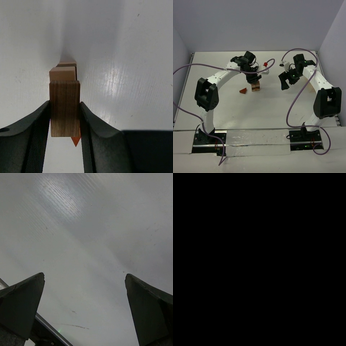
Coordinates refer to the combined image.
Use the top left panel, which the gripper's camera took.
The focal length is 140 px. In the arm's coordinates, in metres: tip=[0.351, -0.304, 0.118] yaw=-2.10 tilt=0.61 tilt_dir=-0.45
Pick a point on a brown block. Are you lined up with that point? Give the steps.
Brown block: pixel (64, 94)
Going straight down, the gripper lands at: (64, 104)
Gap right in the picture ≈ 0.001 m
Gap up in the picture ≈ 0.012 m
Picture right, in the arm's axes = (cos(yaw), sin(yaw)) = (cos(-2.10), sin(-2.10)) = (-0.505, -0.863)
Picture up, in the arm's axes = (-sin(yaw), cos(yaw)) = (0.863, -0.505)
Move = gap right × picture right + gap up × picture up = 0.001 × (-0.505, -0.863) + 0.012 × (0.863, -0.505) = (0.010, -0.007) m
New position = tip + move = (0.351, -0.304) + (0.010, -0.007) = (0.361, -0.311) m
Length of the move = √(0.010² + (-0.007)²) = 0.012 m
Lined up (within 0.02 m)? 0.012 < 0.02, so yes
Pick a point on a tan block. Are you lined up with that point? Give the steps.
Tan block: pixel (62, 73)
Going straight down, the gripper lands at: (64, 104)
Gap right in the picture ≈ -0.004 m
Gap up in the picture ≈ 0.029 m
Picture right, in the arm's axes = (cos(yaw), sin(yaw)) = (cos(-2.10), sin(-2.10)) = (-0.505, -0.863)
Picture up, in the arm's axes = (-sin(yaw), cos(yaw)) = (0.863, -0.505)
Move = gap right × picture right + gap up × picture up = -0.004 × (-0.505, -0.863) + 0.029 × (0.863, -0.505) = (0.027, -0.011) m
New position = tip + move = (0.351, -0.304) + (0.027, -0.011) = (0.378, -0.315) m
Length of the move = √(0.027² + (-0.011)²) = 0.029 m
Lined up (within 0.02 m)? 0.029 ≥ 0.02, so no
